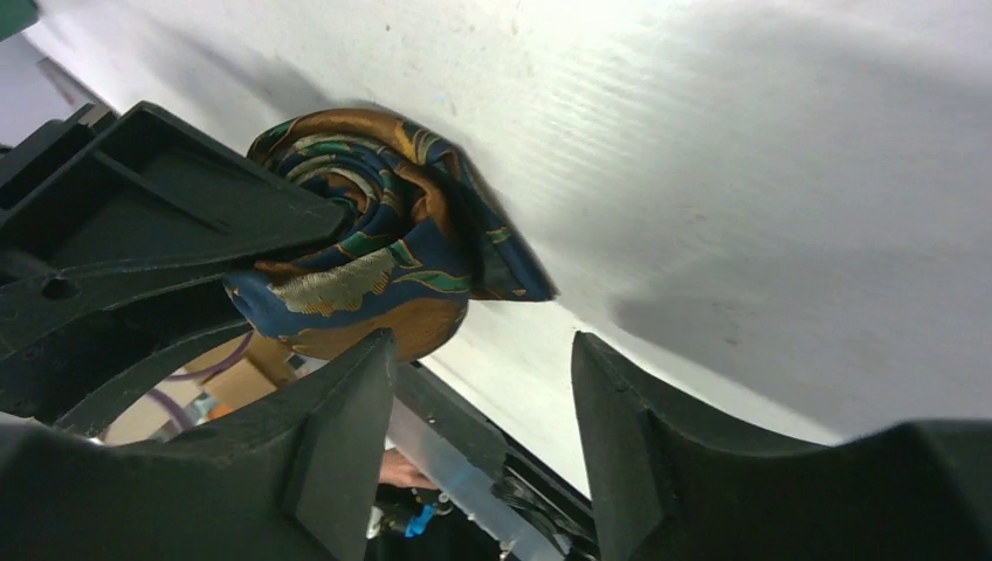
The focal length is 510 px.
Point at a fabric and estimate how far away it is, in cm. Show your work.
Pixel: (425, 251)
Opposite edges: (229, 295), (479, 182)
Size in pixels = sqrt((479 - 229)^2 + (295 - 182)^2) = 274 px
Physical size ≈ 8.4 cm
Distance = focal length * physical size / size in pixels = 510 * 8.4 / 274 = 15.6 cm
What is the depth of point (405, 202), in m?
0.158
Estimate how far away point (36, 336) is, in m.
0.146
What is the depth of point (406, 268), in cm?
15.2
